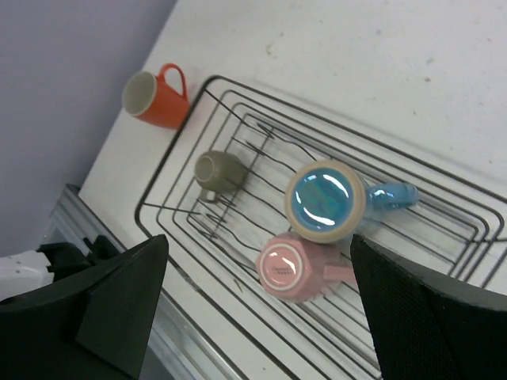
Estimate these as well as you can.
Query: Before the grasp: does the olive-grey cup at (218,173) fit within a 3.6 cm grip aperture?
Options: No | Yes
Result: No
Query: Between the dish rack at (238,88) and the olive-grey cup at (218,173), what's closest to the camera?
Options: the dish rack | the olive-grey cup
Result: the olive-grey cup
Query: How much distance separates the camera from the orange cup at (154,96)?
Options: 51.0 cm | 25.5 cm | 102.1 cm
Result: 51.0 cm
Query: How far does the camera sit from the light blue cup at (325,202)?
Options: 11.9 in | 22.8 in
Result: 11.9 in
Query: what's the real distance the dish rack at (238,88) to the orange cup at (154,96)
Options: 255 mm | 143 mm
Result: 143 mm
